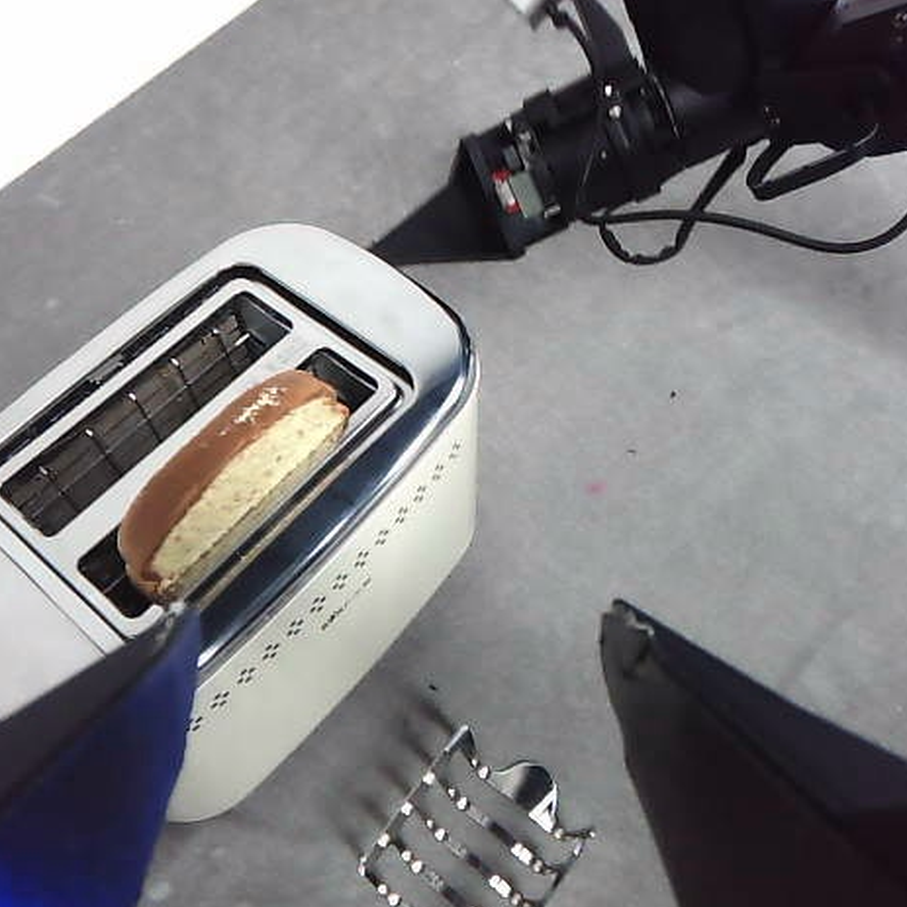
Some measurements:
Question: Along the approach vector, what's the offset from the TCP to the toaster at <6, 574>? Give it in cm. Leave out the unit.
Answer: 20

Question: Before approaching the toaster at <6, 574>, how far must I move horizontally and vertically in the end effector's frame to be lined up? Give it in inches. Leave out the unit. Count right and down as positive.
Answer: (-6, 4)

